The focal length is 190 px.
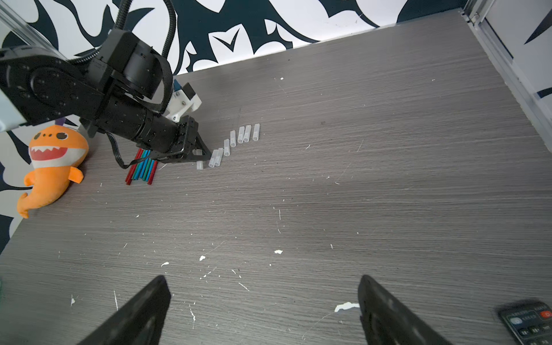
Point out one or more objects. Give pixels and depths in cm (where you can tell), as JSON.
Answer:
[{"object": "whitish cap", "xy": [199, 164]}, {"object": "carving knives", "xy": [142, 167], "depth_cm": 47.0}, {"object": "black remote control", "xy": [528, 322]}]

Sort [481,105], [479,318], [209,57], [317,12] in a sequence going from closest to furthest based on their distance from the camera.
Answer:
[479,318] < [481,105] < [317,12] < [209,57]

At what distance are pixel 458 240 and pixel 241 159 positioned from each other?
356mm

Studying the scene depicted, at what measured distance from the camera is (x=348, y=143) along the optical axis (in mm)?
353

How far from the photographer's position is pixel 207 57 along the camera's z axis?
0.617 meters

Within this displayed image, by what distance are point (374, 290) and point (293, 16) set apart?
1.964ft

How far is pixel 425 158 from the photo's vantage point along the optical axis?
30.6 cm

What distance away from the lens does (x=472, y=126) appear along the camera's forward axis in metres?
0.308

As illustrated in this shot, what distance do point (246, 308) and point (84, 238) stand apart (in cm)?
40.7

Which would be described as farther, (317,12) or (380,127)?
(317,12)

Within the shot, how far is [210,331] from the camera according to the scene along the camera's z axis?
0.285 metres

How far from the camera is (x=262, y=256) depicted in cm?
31.0

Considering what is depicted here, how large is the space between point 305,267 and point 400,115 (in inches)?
11.88

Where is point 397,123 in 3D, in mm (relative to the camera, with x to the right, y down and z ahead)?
(235, -84, 345)

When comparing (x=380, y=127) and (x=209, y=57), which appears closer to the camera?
(x=380, y=127)

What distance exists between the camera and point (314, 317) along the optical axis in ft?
0.844

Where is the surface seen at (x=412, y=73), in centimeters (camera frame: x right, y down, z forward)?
(29.1, -18.5, 38.2)

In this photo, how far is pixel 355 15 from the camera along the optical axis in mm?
480
